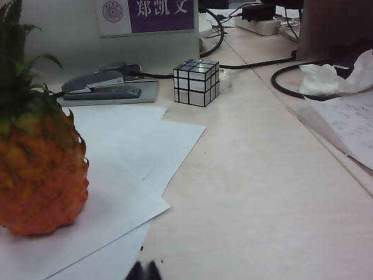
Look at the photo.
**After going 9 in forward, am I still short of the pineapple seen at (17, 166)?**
no

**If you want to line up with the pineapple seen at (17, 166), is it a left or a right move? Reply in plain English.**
Left, judging by the image.

